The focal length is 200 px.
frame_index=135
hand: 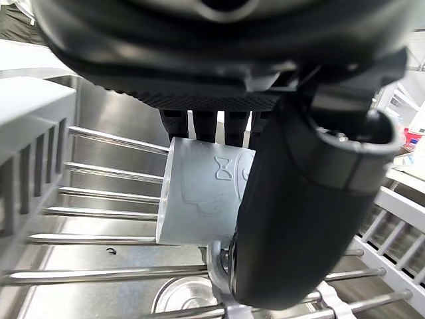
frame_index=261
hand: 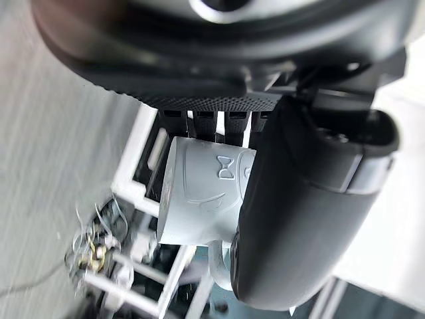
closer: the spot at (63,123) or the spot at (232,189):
The spot at (232,189).
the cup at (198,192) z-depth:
10.6cm.
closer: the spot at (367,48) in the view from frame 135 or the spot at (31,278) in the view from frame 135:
The spot at (367,48) in the view from frame 135.
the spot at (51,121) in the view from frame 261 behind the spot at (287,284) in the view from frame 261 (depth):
80.7cm.
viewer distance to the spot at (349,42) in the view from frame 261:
4.0cm.
